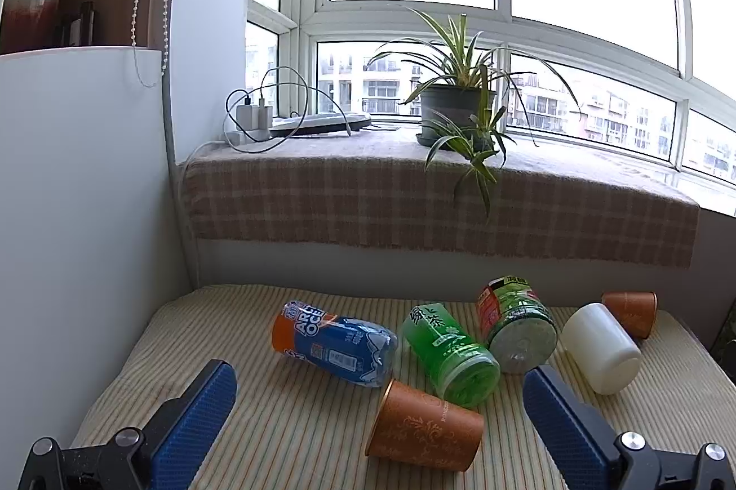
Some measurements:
If a fog effect that thickens with distance were added to this image, which of the white cup at (601, 348) or the potted plant would stay more clearly visible?
=> the white cup
A guess about which side of the potted plant the white cup at (601, 348) is on turned out correct. Which side was guessed, right or left?
=> right
Suppose the potted plant and the blue bottle at (339, 342) were aligned directly in front of the lens, one behind the other. Which would hide the other, the blue bottle at (339, 342) or the potted plant?
=> the blue bottle
With only rightward moves allowed in the camera's view, which of the blue bottle at (339, 342) or the white cup at (601, 348) should be moved to close the gap between them?
=> the blue bottle
